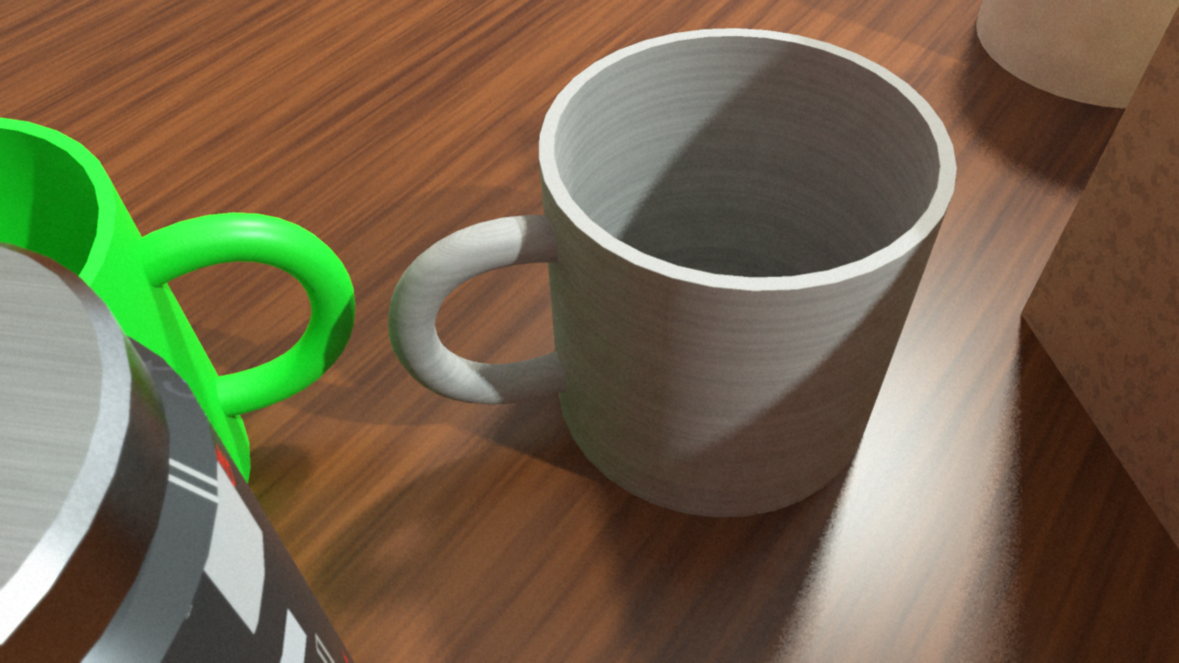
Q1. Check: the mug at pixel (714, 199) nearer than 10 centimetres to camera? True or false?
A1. false

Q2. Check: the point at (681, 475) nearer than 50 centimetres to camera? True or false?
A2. true

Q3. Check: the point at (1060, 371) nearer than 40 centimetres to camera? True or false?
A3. true

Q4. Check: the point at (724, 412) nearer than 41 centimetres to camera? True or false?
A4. true

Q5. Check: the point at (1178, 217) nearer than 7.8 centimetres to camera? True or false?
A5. false

